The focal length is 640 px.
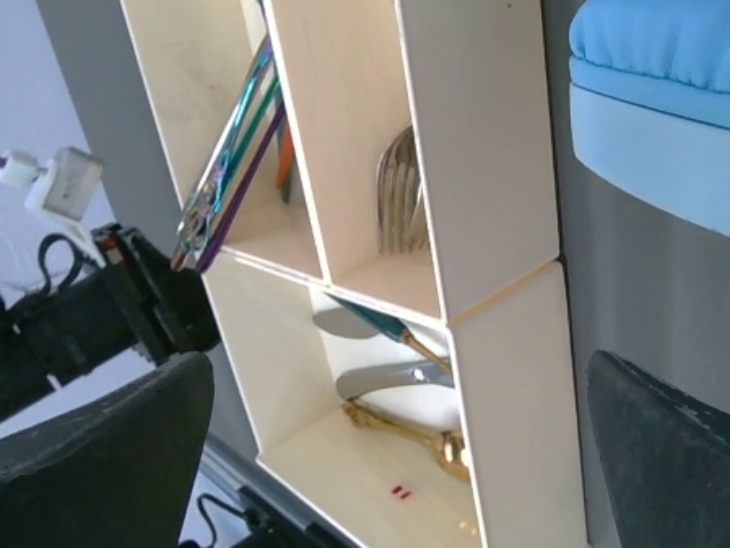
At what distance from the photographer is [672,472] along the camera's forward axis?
0.323 ft

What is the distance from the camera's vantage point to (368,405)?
0.445 metres

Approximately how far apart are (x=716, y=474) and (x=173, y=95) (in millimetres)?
355

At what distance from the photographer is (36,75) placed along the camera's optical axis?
79.3cm

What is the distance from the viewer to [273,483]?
698 mm

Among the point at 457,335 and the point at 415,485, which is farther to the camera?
the point at 415,485

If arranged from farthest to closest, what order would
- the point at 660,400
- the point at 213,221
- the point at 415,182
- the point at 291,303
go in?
the point at 291,303 > the point at 213,221 > the point at 415,182 > the point at 660,400

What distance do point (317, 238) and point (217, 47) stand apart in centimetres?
17.4

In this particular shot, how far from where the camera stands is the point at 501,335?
0.245m

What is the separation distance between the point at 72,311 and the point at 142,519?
13.10 inches

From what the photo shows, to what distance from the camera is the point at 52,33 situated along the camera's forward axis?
27.83 inches

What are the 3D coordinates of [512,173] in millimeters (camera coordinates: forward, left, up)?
(233, -55, 37)

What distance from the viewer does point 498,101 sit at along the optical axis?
0.222 meters

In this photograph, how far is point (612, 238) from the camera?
9.53 inches

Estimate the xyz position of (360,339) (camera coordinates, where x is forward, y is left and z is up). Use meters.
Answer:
(0.415, 0.003, -0.042)

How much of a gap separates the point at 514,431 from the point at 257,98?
207 millimetres

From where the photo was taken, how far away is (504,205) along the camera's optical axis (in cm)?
23.3

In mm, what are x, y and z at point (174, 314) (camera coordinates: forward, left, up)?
(425, 123, -27)

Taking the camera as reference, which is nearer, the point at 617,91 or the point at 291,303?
the point at 617,91

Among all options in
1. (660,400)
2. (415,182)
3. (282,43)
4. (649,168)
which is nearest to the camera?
(660,400)

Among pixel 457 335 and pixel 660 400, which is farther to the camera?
pixel 457 335

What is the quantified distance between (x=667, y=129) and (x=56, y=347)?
0.390 metres

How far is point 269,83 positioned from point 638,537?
0.910 ft
